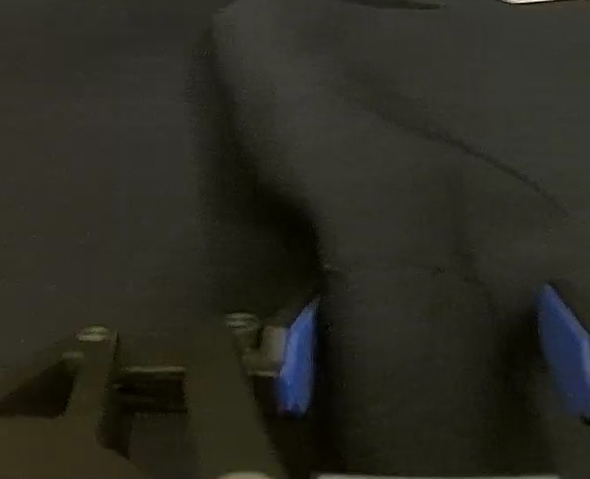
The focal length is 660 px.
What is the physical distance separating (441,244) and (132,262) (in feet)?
0.241

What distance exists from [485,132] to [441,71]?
0.024 meters

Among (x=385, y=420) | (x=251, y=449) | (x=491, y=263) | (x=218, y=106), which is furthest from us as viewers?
(x=218, y=106)

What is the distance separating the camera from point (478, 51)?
0.192 m

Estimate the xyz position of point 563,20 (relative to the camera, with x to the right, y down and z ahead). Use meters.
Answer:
(0.092, -0.076, 0.206)

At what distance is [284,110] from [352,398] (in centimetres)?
7.6

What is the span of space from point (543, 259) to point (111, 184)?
111 millimetres

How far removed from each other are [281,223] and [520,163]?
0.067 metres

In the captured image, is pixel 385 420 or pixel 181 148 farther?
pixel 181 148

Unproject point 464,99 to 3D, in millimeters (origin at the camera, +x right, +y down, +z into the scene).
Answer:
(48, -40, 182)

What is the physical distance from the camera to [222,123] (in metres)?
0.177

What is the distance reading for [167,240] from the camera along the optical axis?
15.9cm

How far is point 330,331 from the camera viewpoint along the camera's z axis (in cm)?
13.9

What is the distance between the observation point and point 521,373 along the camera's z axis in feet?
0.462

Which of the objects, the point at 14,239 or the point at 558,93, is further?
the point at 558,93

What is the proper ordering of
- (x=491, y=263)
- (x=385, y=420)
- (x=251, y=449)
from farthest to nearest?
(x=491, y=263) → (x=385, y=420) → (x=251, y=449)

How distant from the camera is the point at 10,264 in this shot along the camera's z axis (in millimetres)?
151

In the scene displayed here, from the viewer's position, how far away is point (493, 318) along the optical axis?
146 mm

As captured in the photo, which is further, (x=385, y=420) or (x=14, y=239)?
(x=14, y=239)

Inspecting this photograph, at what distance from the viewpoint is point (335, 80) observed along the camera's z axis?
17.6cm

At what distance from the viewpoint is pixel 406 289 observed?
144 mm

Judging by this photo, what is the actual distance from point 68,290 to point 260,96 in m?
0.071

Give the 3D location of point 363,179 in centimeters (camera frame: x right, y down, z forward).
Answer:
(1.7, -1.5, 15.9)
